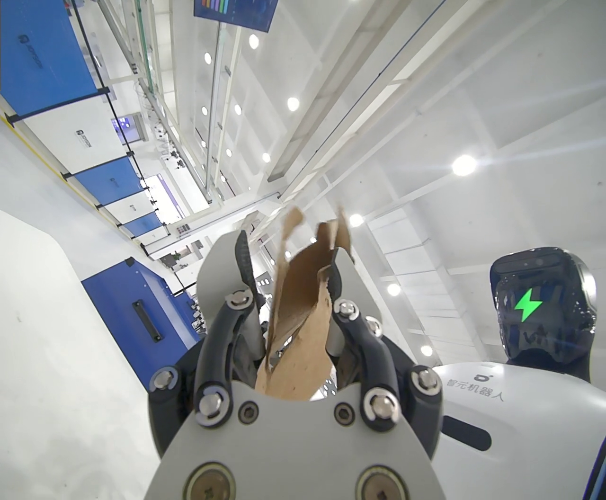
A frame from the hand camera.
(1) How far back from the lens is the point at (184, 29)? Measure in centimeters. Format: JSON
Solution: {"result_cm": 418.5}
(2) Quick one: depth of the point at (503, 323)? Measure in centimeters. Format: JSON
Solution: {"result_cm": 42.9}
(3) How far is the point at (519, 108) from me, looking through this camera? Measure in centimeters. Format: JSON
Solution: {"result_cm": 204.5}
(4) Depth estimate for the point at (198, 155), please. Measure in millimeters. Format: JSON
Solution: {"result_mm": 6690}
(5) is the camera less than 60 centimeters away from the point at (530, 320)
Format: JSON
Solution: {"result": true}
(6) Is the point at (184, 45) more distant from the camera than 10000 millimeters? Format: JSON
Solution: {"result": false}
